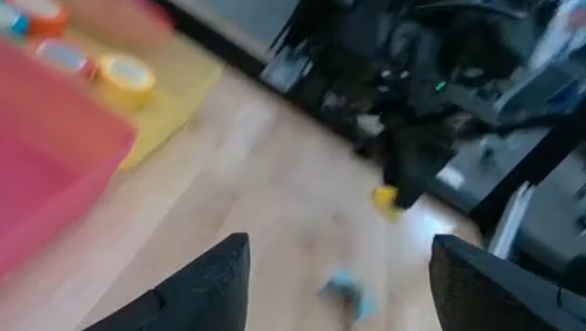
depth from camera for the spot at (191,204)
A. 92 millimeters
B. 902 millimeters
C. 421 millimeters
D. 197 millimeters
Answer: C
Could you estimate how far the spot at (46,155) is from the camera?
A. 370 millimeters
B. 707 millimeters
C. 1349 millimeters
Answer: A
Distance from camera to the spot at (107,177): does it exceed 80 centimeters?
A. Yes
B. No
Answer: B
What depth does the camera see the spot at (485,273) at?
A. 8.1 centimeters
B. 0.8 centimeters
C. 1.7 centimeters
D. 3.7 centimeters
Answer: A
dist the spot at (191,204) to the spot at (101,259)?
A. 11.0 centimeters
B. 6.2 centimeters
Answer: A
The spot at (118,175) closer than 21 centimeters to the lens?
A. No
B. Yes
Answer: A
